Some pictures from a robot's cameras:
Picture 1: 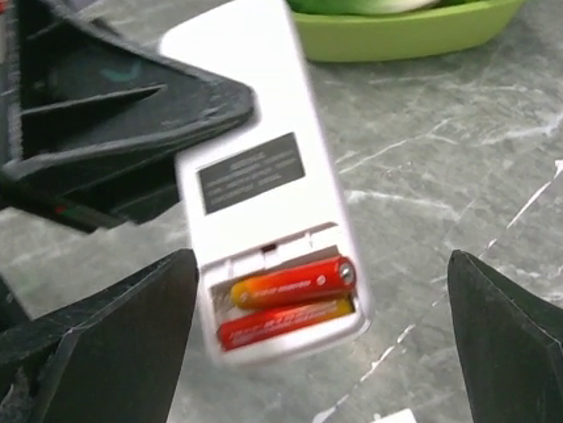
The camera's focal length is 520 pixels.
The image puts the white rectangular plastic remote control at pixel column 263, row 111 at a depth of seven inches.
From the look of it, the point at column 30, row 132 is seven inches from the camera.
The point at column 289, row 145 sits seven inches from the camera.
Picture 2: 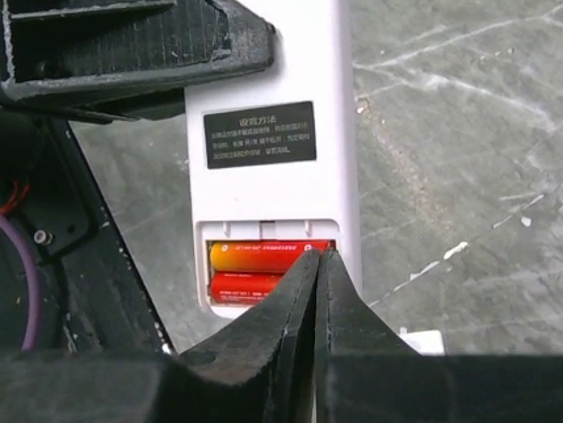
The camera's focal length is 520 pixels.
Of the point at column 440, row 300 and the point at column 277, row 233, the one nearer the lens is the point at column 277, row 233.
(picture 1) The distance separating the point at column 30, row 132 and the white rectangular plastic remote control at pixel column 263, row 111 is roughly three inches.
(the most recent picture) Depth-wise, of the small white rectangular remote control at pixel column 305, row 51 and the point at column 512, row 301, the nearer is the small white rectangular remote control at pixel column 305, row 51.
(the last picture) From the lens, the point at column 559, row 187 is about thirteen inches away.
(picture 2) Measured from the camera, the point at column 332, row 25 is six inches away.
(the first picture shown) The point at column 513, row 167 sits seventeen inches from the camera.
